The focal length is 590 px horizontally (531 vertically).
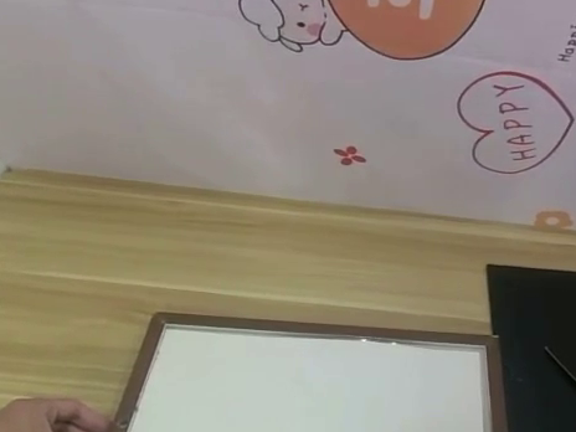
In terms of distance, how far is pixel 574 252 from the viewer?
64.5 centimetres

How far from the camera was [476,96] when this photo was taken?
536 millimetres

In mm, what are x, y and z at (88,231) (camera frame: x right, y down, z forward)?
(-199, 21, 663)

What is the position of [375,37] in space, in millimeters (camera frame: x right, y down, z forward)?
(74, -163, 511)

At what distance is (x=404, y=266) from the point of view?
2.021 ft

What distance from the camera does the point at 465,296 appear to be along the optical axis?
1.941 ft

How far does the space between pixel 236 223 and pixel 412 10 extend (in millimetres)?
301

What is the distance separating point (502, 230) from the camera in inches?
26.20

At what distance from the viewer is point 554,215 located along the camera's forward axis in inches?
25.53

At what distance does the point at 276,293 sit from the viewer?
59.2 centimetres

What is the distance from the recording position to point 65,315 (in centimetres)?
59.3

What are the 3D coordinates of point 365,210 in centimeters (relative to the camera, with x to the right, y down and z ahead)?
(9.0, -0.7, 68.7)

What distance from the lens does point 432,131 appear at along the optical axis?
0.58 meters
